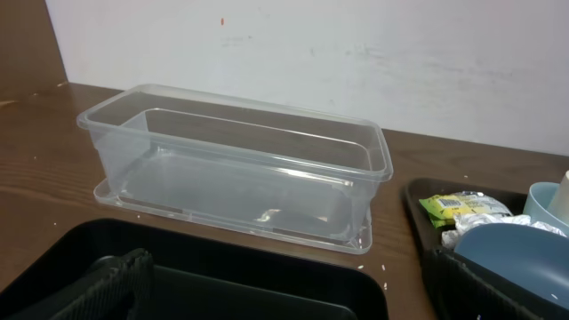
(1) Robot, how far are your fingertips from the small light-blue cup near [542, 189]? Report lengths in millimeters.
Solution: 438 millimeters
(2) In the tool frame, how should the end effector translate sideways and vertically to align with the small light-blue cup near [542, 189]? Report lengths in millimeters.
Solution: 336 millimeters to the right / 127 millimeters down
